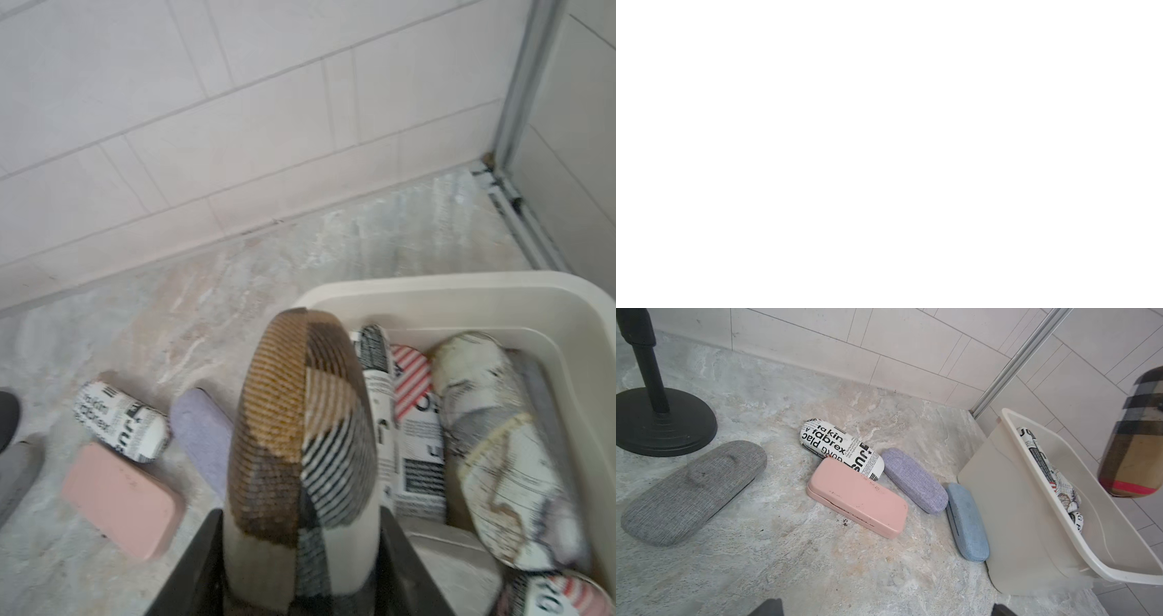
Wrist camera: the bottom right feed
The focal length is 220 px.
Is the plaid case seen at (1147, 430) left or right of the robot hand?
right
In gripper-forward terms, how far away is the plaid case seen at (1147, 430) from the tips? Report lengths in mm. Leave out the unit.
205
